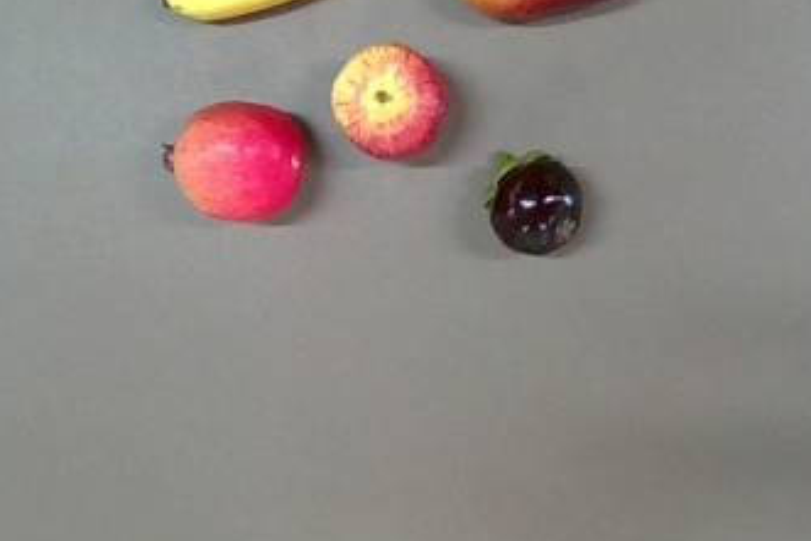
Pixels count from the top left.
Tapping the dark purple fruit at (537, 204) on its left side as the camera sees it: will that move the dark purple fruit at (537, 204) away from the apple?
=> yes
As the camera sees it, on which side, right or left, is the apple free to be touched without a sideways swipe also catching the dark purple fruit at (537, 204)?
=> left
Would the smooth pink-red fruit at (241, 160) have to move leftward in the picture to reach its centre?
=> no
